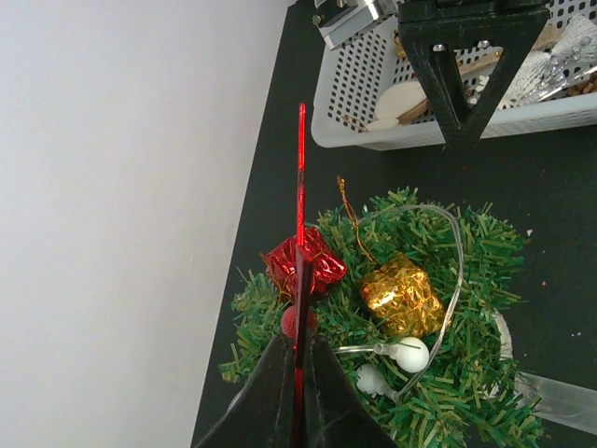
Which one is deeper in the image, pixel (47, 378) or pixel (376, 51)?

Pixel (376, 51)

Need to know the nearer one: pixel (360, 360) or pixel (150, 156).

Pixel (360, 360)

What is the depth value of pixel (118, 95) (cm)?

Around 53.4 cm

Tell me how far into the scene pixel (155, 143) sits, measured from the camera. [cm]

Around 57.7 cm

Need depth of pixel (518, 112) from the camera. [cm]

Around 31.3 cm

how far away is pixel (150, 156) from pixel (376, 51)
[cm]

Around 37.7 cm

